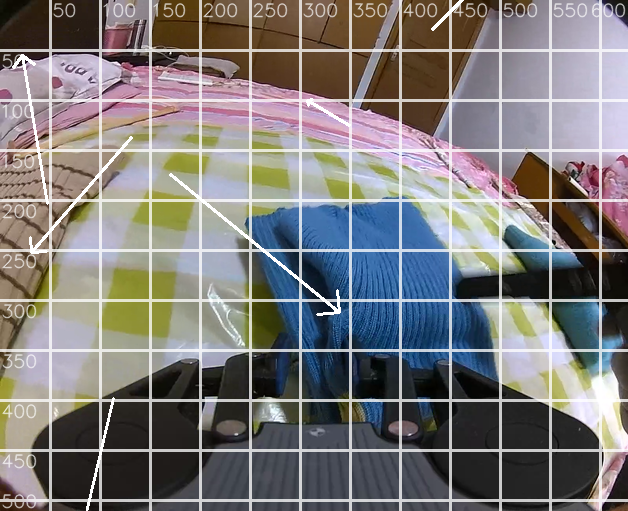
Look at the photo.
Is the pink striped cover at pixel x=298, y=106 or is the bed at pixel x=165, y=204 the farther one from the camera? The pink striped cover
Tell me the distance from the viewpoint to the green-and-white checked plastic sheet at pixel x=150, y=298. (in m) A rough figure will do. Approx. 0.20 m
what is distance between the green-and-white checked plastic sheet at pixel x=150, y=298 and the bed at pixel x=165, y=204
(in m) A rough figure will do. Approx. 0.12 m
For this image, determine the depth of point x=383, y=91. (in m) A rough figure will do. Approx. 2.48 m
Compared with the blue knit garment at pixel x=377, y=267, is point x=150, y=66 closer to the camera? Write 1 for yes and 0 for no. 0
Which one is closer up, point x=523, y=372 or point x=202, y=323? Point x=202, y=323
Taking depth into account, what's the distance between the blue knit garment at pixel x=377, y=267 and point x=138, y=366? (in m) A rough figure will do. Approx. 0.17 m
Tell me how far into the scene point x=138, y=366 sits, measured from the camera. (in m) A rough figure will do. Approx. 0.16 m
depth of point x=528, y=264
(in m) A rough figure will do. Approx. 0.44 m
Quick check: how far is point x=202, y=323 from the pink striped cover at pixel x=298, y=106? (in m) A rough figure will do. Approx. 0.82 m
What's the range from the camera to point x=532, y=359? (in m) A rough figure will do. Approx. 0.28 m
